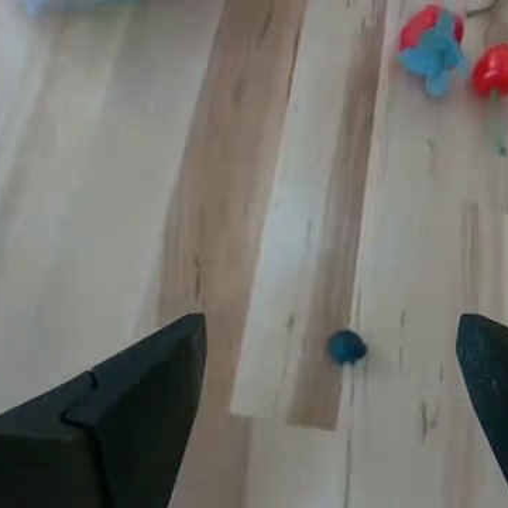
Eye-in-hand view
1. need to line up on the tiny dark berry at (346,346), how much each way
I need it in cm.
1 centimetre right and 4 centimetres down.
2. With 16 centimetres more along my pointing direction, would I still be short of the tiny dark berry at (346,346)?
Nope.
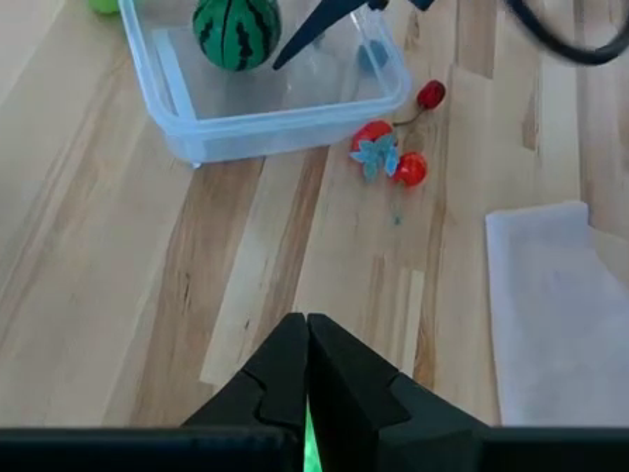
3. need to line up on the toy watermelon at (235,33), how much each way
I need it in cm.
4 centimetres left and 9 centimetres up.
4. With 10 centimetres more along my pointing direction, would I still be short of the toy watermelon at (235,33)?
Yep.
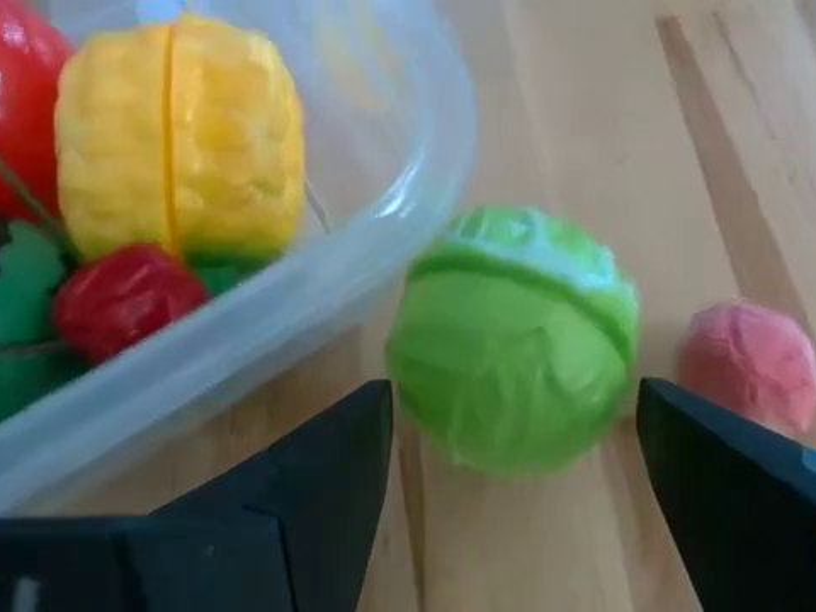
5. need to line up on the pink ball at (747,368), how much each way
I need it in cm.
5 centimetres right and 1 centimetre up.
